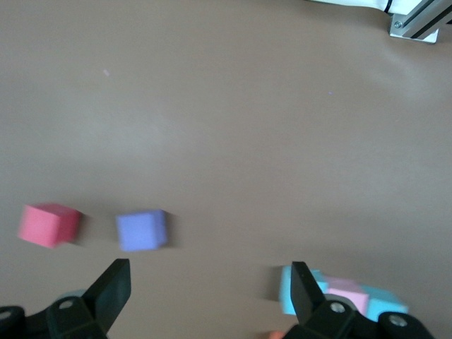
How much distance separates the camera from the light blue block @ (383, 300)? Approximately 0.431 meters.
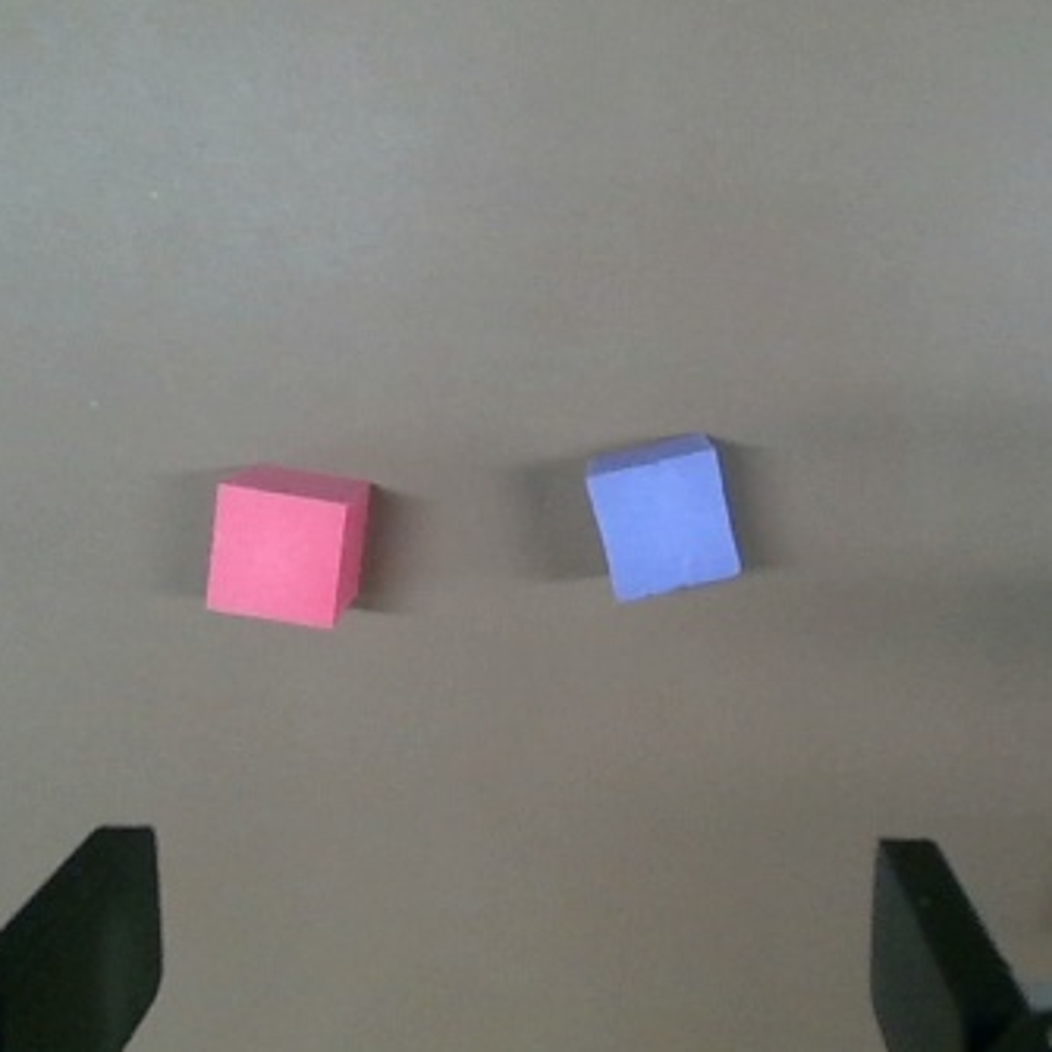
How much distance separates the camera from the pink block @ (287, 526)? Approximately 0.548 meters.
